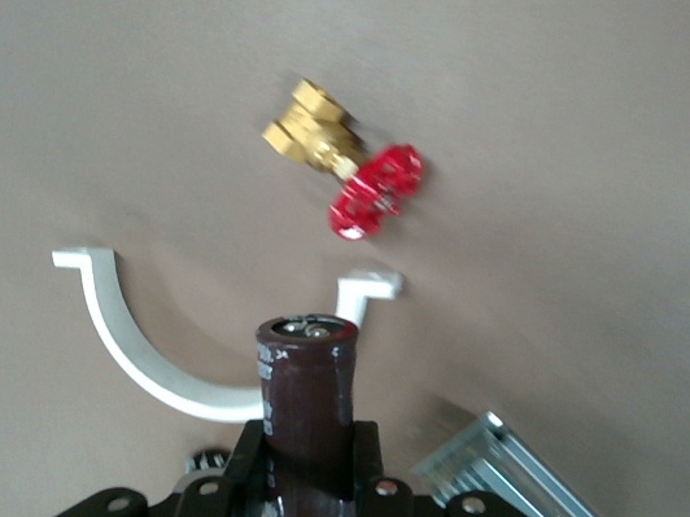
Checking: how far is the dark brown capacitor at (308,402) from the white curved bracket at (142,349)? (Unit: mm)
About 206 millimeters, straight-line.
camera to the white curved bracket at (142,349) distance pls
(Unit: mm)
Approximately 305 millimeters.
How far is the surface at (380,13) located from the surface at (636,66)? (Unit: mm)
Somewhere around 116 millimeters.
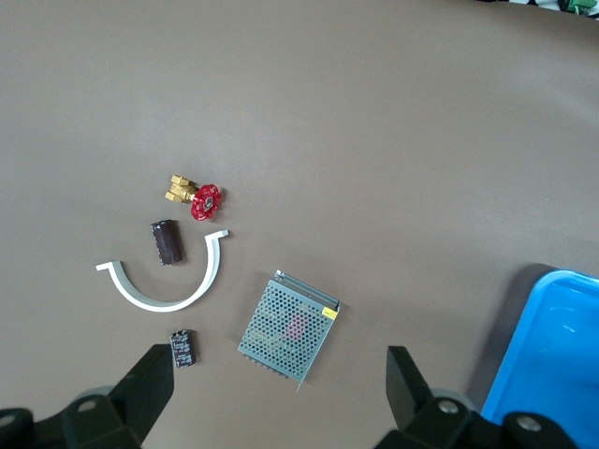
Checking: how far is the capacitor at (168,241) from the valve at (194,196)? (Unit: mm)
About 82 millimeters, straight-line.
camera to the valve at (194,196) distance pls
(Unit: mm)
Approximately 470 millimeters.
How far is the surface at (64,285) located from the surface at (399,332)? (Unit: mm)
Somewhere around 507 millimeters.
